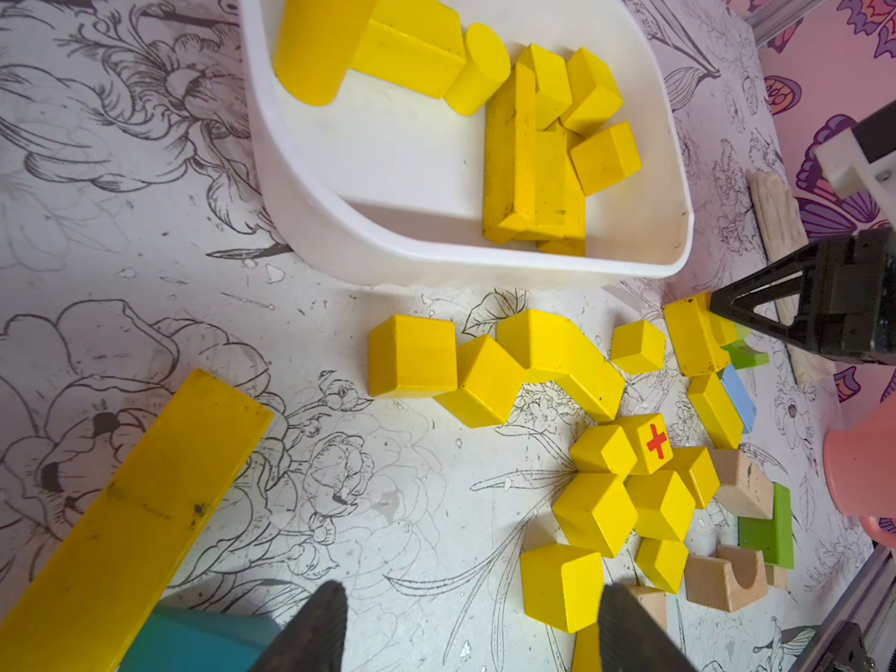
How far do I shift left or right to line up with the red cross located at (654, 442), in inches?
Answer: Should be 4.3 inches right.
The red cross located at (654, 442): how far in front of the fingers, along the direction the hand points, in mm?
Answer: Around 150 millimeters forward.
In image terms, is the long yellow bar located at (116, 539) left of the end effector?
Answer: yes
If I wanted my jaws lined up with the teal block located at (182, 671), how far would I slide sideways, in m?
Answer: 0.089 meters left or so.
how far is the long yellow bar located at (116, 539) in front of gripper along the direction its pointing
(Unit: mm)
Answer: 27 millimeters forward.
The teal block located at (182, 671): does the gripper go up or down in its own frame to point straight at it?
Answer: Shift down.
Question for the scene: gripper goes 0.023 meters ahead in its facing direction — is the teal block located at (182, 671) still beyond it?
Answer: no
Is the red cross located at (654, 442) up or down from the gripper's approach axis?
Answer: Shift down.
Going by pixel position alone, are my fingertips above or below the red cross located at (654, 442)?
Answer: The fingertips appear below the red cross located at (654, 442) in the photo.
